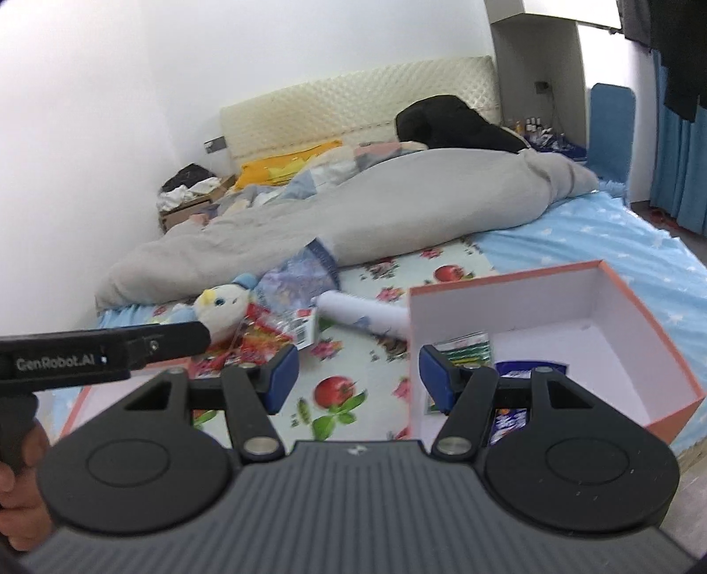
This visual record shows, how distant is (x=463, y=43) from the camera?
65.59 inches

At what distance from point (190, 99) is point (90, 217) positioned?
117.5cm

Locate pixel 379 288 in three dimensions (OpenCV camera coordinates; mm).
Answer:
(44, 31, 713)

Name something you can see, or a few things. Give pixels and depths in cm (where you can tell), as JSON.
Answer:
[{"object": "orange box", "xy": [672, 375]}, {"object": "green snack packet", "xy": [469, 349], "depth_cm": 49.1}, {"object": "floral sheet", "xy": [368, 368], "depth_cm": 53.0}]

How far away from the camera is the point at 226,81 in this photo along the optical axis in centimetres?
182.1

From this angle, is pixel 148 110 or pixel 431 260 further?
pixel 148 110

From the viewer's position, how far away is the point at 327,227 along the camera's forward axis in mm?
841

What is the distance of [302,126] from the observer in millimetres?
1914

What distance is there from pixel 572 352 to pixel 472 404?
1.621 feet

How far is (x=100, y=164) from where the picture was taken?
1271mm

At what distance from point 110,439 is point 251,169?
6.606 feet

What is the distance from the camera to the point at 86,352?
94 millimetres

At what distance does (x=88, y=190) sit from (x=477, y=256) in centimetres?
173.6

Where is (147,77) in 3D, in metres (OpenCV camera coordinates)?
(-1.492, -1.391, 1.641)

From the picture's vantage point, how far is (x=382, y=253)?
79.9 centimetres

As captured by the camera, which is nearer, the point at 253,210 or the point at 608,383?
the point at 608,383

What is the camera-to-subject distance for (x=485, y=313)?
50.2cm
